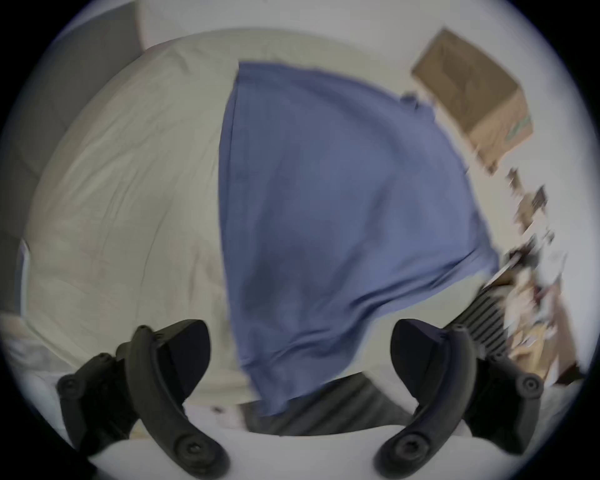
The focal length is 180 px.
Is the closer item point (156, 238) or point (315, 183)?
point (156, 238)

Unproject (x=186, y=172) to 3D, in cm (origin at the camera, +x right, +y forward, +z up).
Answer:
(-11.6, 14.9, 7.0)

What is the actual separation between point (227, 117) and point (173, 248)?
0.17 meters

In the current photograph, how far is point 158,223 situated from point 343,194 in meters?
0.20

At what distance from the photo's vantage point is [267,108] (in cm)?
19.3

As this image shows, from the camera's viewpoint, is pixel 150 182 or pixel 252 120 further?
pixel 252 120

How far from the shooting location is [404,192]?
22.2 cm

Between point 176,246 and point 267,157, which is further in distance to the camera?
point 267,157

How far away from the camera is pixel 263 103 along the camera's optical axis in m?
0.19

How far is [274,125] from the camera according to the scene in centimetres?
19.0

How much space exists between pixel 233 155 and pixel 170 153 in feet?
0.25

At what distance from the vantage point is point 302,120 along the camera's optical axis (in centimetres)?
20.0

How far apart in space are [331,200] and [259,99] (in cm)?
17.8

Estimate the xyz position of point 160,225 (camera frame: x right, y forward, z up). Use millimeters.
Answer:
(-136, 138, 15)

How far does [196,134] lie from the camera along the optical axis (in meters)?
0.16

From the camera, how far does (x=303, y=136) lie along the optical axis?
7.72 inches

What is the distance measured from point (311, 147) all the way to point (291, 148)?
25mm

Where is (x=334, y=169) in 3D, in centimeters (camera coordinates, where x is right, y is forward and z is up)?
(4.2, 20.0, 8.6)

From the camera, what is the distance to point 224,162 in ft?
0.55

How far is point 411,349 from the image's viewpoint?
6.2 cm

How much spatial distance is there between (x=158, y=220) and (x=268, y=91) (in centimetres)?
23.1
